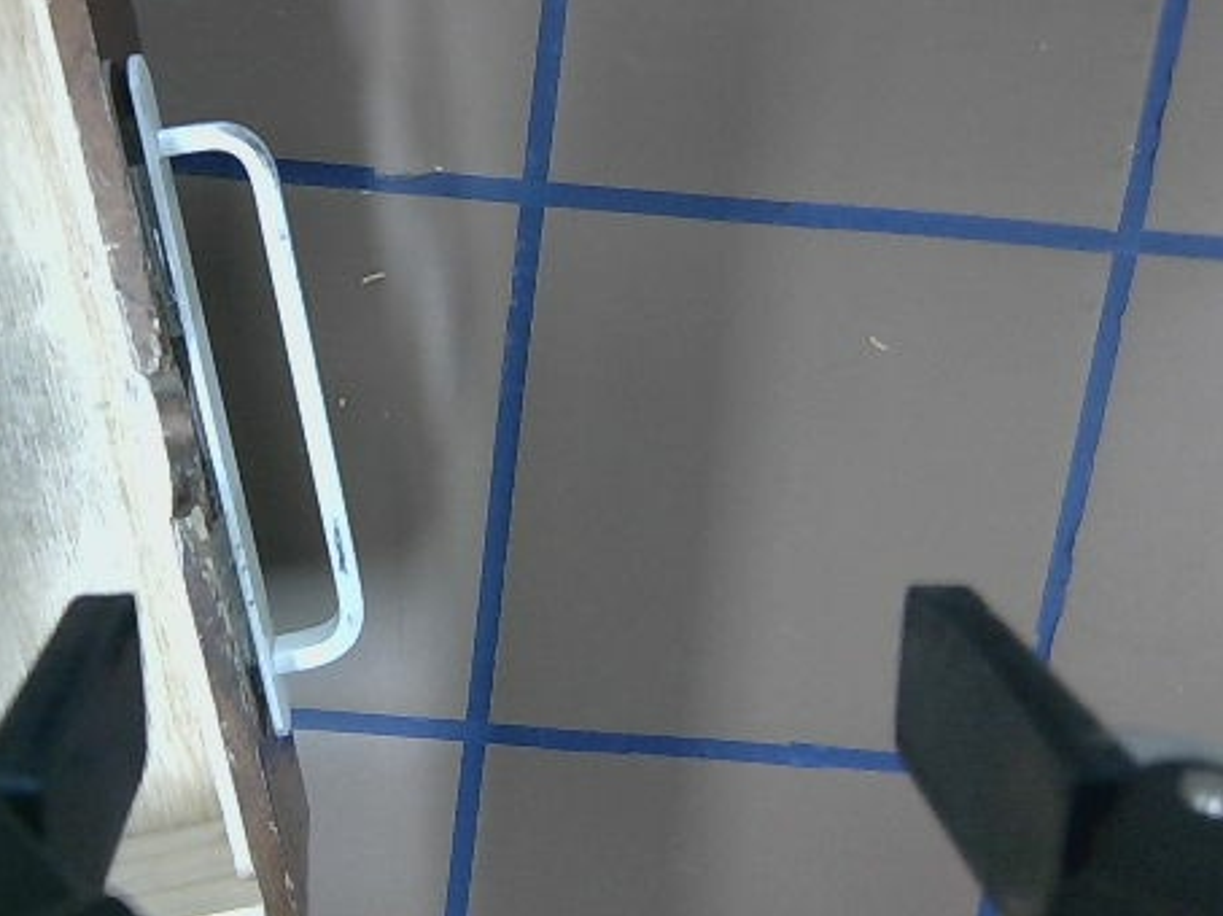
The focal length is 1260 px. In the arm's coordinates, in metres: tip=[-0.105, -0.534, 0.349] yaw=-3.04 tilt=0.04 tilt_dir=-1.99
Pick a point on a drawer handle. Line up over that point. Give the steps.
Drawer handle: pixel (303, 650)
Going straight down, the gripper lands at: (459, 258)
Error right in the picture ≈ -0.058 m
Error up in the picture ≈ -0.130 m
Picture right, in the arm's axes = (cos(yaw), sin(yaw)) = (cos(-3.04), sin(-3.04)) = (-0.995, -0.101)
Picture up, in the arm's axes = (-sin(yaw), cos(yaw)) = (0.101, -0.995)
Move = error right × picture right + error up × picture up = -0.058 × (-0.995, -0.101) + (-0.130) × (0.101, -0.995) = (0.045, 0.135) m
Goal = tip + move = (-0.105, -0.534) + (0.045, 0.135) = (-0.060, -0.399) m
Length of the move = √(0.045² + 0.135²) = 0.142 m
Lined up before the move (within 0.02 m)? 0.142 ≥ 0.02, so no
